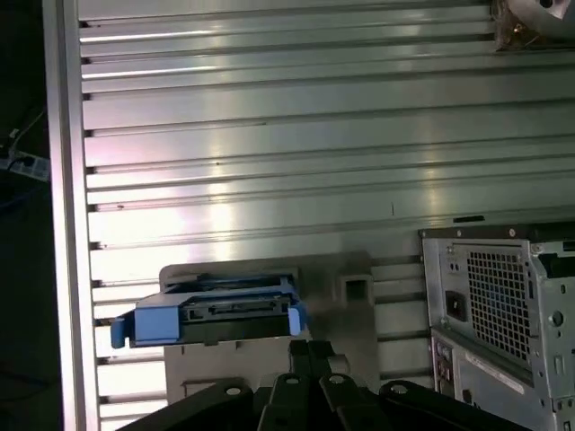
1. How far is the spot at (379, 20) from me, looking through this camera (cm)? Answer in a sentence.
In camera coordinates, the spot at (379, 20) has a depth of 38.6 cm.
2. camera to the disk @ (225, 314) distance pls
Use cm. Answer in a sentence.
The disk @ (225, 314) appears at a camera distance of 21.7 cm.
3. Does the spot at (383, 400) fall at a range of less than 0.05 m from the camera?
No.
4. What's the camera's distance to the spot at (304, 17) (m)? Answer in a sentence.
The z-distance from the camera to the spot at (304, 17) is 0.384 m.
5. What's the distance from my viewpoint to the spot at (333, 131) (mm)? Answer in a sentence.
The spot at (333, 131) is at a depth of 380 mm.
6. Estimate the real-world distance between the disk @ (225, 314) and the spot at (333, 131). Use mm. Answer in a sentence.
In the real scene, the disk @ (225, 314) and the spot at (333, 131) are separated by 240 mm, point to point.
